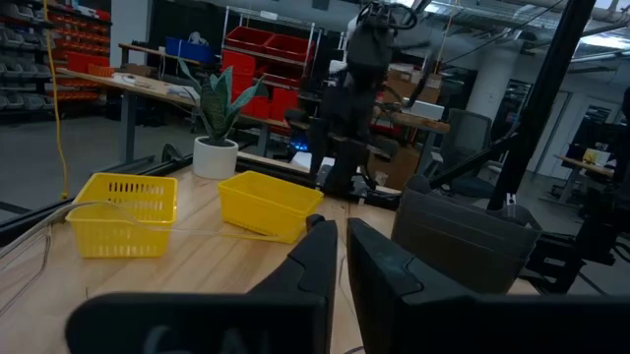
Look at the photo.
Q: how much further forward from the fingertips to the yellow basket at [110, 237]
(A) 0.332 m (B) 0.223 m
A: (B)
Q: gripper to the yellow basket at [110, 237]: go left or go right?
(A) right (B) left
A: (B)
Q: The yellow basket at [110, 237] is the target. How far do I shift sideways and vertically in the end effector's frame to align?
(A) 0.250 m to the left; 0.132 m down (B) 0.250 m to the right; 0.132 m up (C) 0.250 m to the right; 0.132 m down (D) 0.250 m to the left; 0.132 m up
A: (A)
